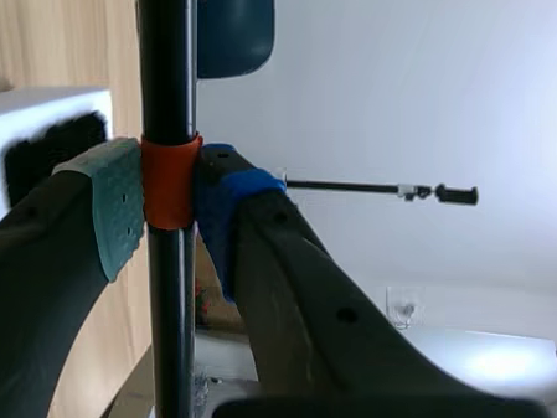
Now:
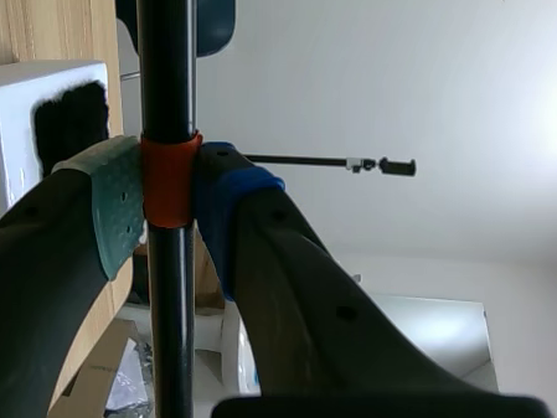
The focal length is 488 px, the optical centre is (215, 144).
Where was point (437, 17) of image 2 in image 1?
[497, 29]
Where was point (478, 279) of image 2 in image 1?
[548, 315]
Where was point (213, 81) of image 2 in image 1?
[251, 103]
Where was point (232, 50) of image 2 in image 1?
[272, 71]
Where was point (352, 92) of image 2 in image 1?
[403, 110]
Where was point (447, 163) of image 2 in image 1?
[510, 186]
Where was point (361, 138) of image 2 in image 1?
[413, 159]
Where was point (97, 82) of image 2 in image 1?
[95, 113]
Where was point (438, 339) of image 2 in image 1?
[502, 375]
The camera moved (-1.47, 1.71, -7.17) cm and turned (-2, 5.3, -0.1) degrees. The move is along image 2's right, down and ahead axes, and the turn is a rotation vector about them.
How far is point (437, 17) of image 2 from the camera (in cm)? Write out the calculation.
Match in image 1: (497, 29)
Lens distortion: small
Without the rotation = (497, 29) rotated by (2, -5.3, 0.1) degrees = (442, 17)
Parallax in x = 442 - 437 = 5 px, too small to triangulate
Depth by eye ~ 141.7 cm
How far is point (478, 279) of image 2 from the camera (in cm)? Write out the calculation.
Match in image 1: (548, 315)
Lens distortion: too large to triangulate
Depth by eye ~ 200.2 cm
